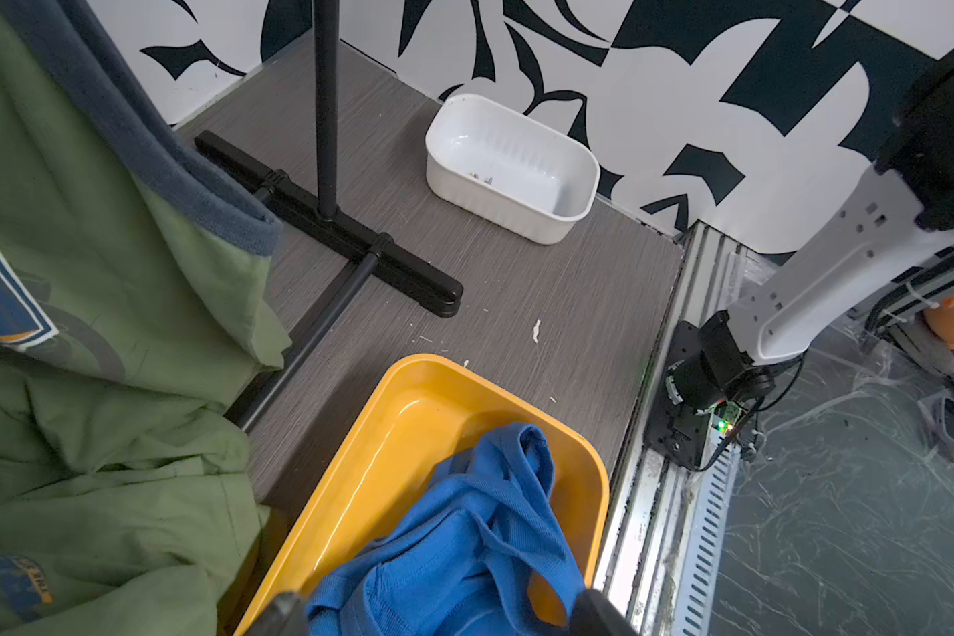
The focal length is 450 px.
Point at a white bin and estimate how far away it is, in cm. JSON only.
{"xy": [512, 168], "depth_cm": 71.5}
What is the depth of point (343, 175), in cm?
64.3
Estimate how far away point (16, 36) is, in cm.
15.5
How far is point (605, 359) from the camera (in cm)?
60.0
